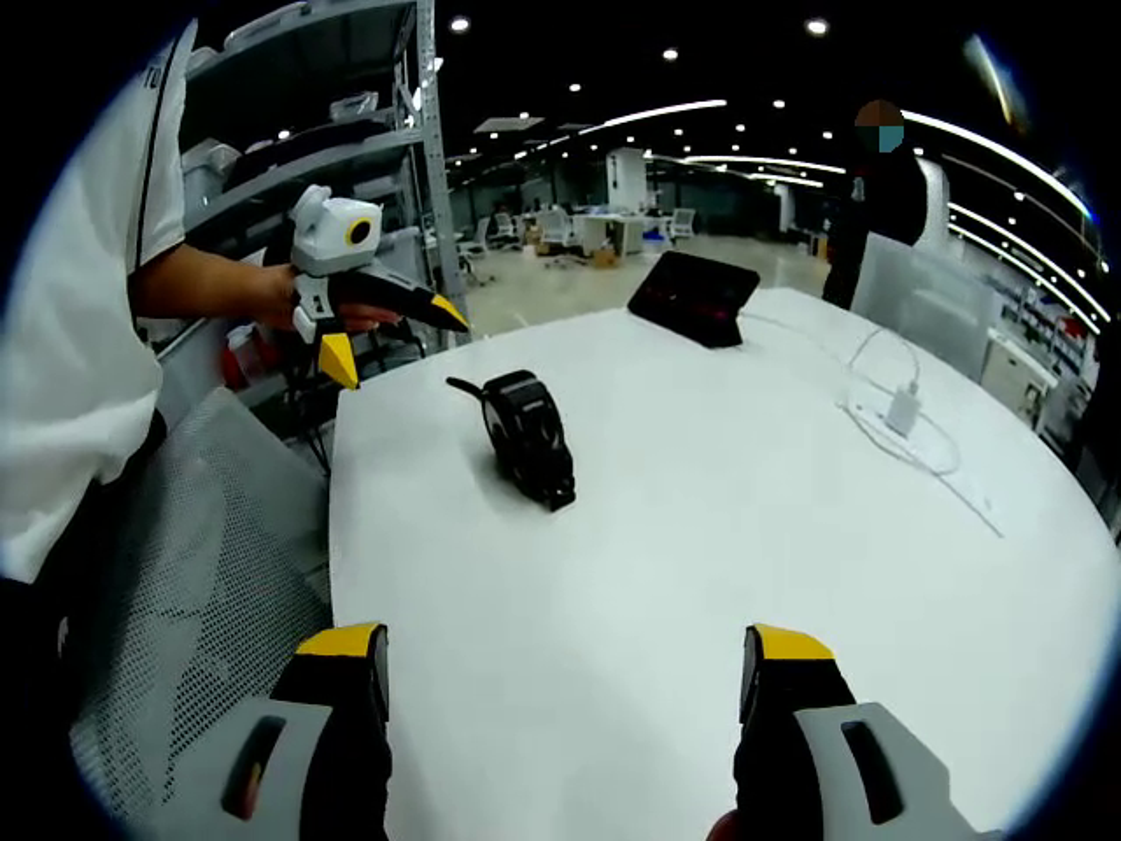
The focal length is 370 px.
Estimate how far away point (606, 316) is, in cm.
62.7
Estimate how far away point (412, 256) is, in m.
1.016
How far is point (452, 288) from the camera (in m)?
0.907
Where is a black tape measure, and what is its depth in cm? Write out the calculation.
Position in the image: (519, 410)
Edges: (492, 379), (570, 501)
Span in pixels = √((570 - 492)² + (501 - 379)²) = 145 px
Actual span ≈ 11.2 cm
Distance = focal length · actual span / span in pixels = 370 · 11.2 / 145 = 28.6 cm
